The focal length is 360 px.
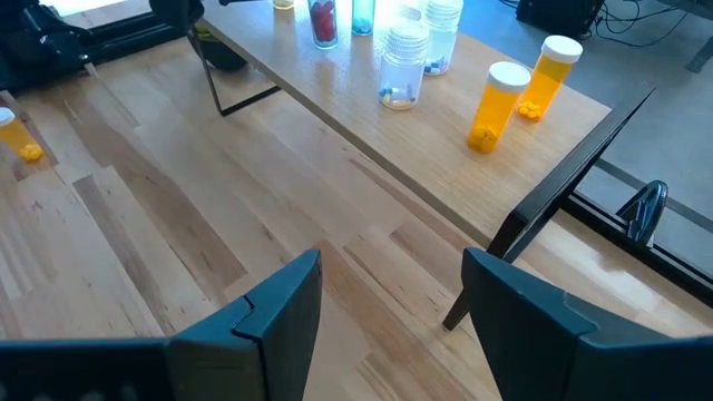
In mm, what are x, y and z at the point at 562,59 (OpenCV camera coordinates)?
(141, -101, 255)

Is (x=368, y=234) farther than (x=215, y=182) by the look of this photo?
No

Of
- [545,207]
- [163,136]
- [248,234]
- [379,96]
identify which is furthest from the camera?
[163,136]

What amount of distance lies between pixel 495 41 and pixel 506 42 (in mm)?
71

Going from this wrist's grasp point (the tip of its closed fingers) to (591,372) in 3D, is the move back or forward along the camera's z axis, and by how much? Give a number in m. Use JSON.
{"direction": "back", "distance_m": 0.053}

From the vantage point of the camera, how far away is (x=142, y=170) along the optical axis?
42.8cm

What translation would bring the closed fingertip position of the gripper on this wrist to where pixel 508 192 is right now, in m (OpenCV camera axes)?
(0.089, -0.025, 0.140)

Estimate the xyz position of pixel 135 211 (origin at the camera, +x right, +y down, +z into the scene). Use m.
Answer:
(-0.251, 0.011, 0.393)

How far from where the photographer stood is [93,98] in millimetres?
501

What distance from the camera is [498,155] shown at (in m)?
0.270

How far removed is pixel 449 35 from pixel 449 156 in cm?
10.6

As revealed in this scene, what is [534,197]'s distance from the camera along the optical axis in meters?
0.204

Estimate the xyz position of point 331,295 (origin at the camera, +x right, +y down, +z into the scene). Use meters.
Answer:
(-0.031, 0.091, 0.348)

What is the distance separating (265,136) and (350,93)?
0.207 metres

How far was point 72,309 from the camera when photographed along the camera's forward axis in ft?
1.065

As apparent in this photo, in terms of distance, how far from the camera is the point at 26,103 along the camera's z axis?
0.488m

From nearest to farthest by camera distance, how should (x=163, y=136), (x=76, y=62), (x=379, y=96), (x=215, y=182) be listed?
(x=379, y=96), (x=215, y=182), (x=163, y=136), (x=76, y=62)

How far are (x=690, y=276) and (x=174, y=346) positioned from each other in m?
0.490

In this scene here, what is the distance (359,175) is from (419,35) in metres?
0.209

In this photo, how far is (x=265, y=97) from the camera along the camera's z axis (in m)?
0.526

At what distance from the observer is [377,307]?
0.343m

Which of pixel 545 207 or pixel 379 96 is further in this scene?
pixel 379 96

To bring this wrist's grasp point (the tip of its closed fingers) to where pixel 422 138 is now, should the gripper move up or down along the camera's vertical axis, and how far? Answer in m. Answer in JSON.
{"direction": "up", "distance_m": 0.066}

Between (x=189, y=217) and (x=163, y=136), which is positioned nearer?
(x=189, y=217)

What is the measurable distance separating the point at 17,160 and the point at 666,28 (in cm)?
348.4

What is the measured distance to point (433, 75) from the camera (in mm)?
326

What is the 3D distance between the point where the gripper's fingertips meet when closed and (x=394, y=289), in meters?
0.257
